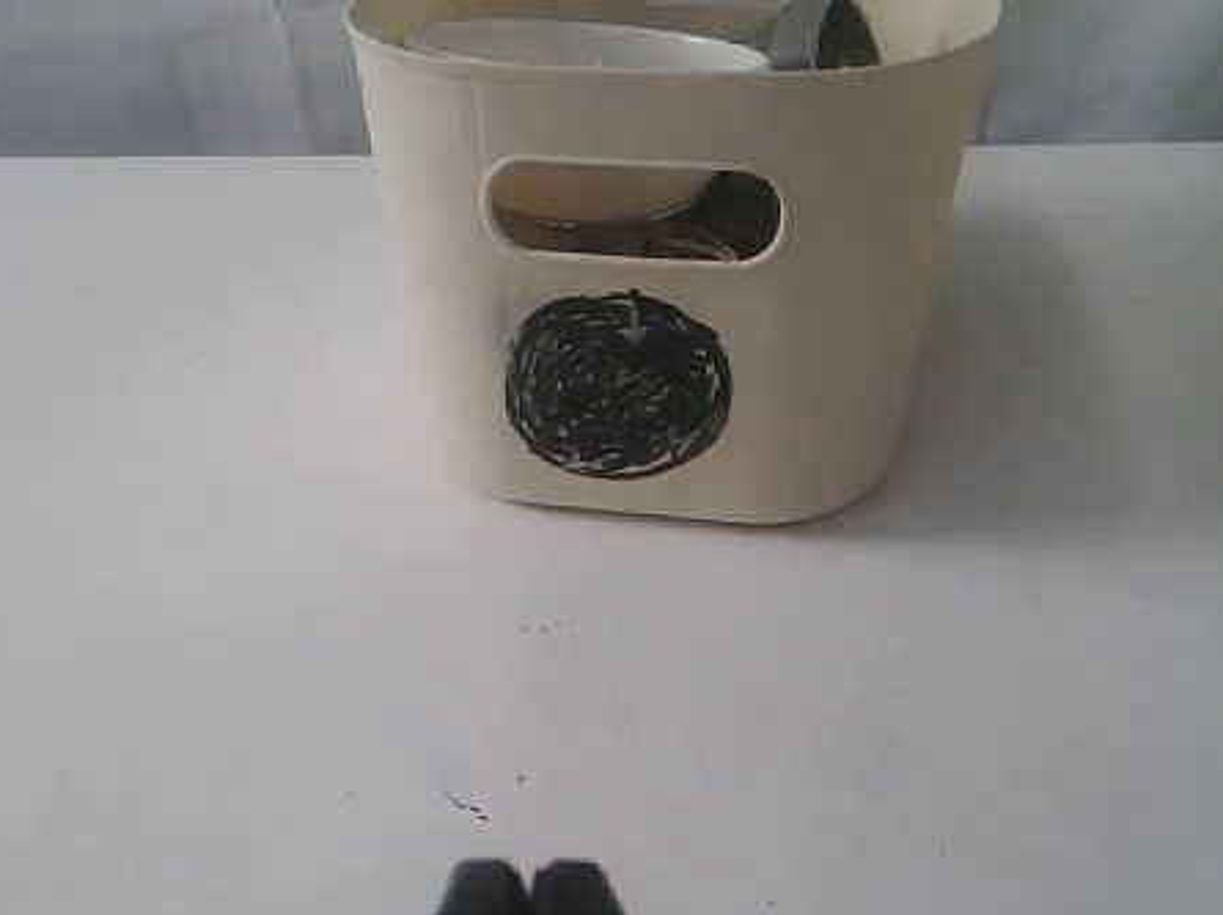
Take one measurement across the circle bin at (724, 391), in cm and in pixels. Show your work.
Actual size ≈ 15.1 cm
Opposite edges: (397, 262), (938, 262)
Size in the image = 938 - 397 = 541 px
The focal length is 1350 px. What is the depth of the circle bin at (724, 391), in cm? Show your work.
Distance = focal length * actual size / size in the image = 1350 * 15.1 / 541 = 37.7 cm
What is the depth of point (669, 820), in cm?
32.8
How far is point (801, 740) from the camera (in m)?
0.348
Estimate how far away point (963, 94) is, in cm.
33.7
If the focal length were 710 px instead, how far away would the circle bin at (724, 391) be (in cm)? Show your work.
Distance = focal length * actual size / size in the image = 710 * 15.1 / 541 = 19.8 cm
